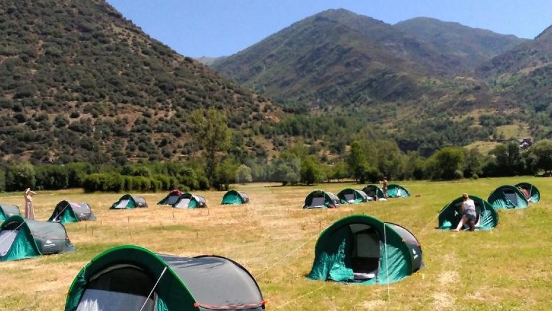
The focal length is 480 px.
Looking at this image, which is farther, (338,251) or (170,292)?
(338,251)

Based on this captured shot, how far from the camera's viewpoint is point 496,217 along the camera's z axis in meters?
21.4

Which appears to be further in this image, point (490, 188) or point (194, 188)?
point (194, 188)

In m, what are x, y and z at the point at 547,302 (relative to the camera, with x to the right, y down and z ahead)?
(5.71, 3.10, 10.34)

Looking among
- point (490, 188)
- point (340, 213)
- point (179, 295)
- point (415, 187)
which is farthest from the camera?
point (415, 187)

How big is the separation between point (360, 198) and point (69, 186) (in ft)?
160

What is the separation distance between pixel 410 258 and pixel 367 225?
4.73 ft

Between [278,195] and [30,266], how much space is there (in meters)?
38.3

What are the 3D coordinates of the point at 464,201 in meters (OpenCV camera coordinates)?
(8.05, 1.95, 20.89)

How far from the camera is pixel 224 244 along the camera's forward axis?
20.0 m

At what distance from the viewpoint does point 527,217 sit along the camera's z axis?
914 inches

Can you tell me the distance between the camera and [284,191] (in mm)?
62630

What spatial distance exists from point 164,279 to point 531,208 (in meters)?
22.9

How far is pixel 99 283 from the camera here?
8374 millimetres

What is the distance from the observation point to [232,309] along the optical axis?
8.23m

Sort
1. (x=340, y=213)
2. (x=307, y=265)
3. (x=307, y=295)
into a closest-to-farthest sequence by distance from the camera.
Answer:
1. (x=307, y=295)
2. (x=307, y=265)
3. (x=340, y=213)

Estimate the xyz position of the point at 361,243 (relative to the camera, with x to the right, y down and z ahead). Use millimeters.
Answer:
(2389, 2479, 13659)

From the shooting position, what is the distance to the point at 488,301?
1074 centimetres

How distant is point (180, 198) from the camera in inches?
1588

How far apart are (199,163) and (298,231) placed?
5464 cm

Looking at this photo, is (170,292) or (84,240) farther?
(84,240)

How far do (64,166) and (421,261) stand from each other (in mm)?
69509

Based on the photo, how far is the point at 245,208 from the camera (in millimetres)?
38229
